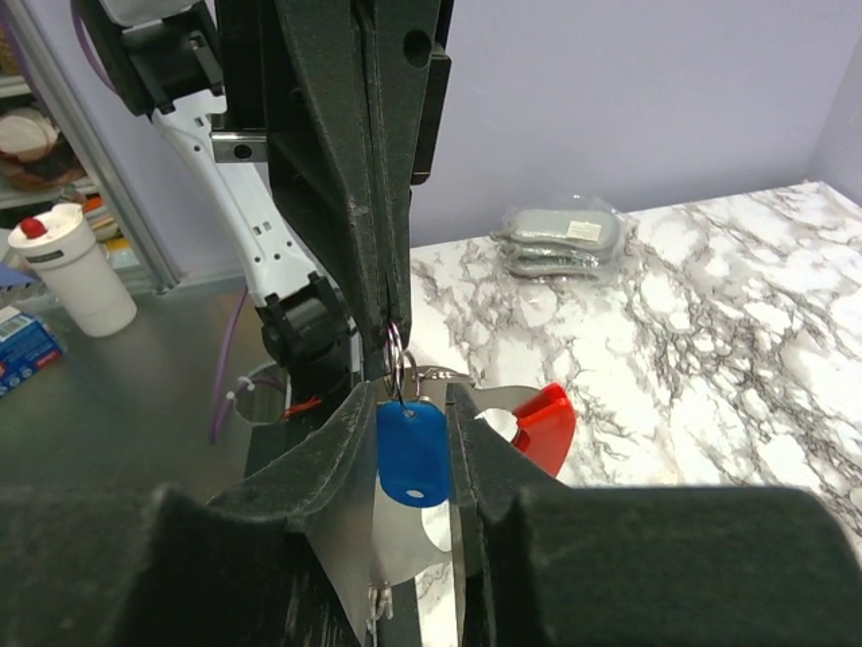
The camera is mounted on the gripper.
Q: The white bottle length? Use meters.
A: 0.172 meters
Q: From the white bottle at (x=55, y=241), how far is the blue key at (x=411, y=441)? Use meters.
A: 0.679 meters
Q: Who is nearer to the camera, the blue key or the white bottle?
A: the blue key
